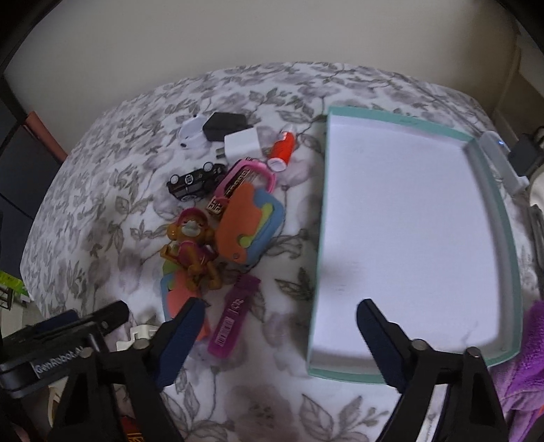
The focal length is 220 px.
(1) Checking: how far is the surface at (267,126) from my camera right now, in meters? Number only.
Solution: 0.291
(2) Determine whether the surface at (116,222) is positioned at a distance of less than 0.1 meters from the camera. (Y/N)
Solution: N
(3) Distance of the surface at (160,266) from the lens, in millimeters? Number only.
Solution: 215
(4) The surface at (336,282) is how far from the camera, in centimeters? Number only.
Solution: 17.3
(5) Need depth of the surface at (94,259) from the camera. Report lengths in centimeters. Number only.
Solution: 24.1
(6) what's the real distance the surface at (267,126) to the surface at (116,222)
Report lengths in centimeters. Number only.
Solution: 26.4
